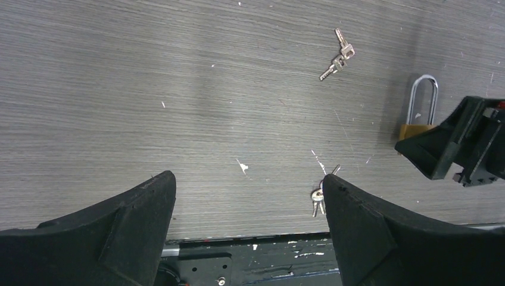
<question>Suppose the robot spins its wrist half a turn around the camera's viewing axis. Would the silver key located at <314, 195> then appear right or left of the padlock located at <411, 129>?
a) right b) left</question>
<answer>a</answer>
<question>In a photo editor, should I drag the padlock located at <411, 129> left or right to bring it horizontally closer to the silver key located at <314, 195>?
a) left b) right</question>
<answer>a</answer>
